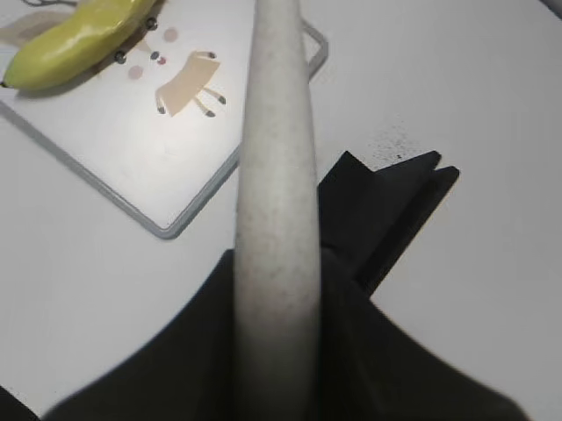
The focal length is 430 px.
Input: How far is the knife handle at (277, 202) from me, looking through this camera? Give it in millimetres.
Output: That's 94 millimetres.
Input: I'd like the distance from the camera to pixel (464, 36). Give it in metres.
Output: The depth is 0.40 metres.
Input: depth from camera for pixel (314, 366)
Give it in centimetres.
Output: Its depth is about 9 centimetres.
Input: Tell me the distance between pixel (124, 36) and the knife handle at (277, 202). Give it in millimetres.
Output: Looks like 305 millimetres.
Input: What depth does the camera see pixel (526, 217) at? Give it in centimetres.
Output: Pixel (526, 217) sits about 40 centimetres away.
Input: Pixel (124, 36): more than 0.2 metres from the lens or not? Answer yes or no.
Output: yes
